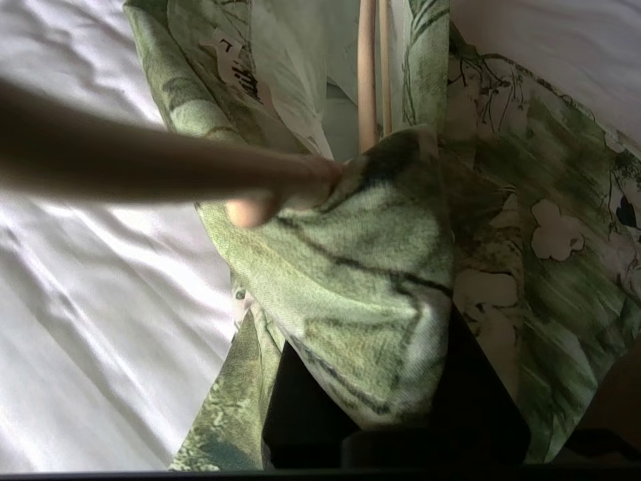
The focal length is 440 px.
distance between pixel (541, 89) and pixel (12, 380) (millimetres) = 420
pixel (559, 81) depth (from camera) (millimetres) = 351
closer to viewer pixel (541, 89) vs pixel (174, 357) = pixel (174, 357)
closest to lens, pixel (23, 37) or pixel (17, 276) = pixel (17, 276)
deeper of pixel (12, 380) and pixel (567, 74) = pixel (567, 74)
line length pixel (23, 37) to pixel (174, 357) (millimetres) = 286
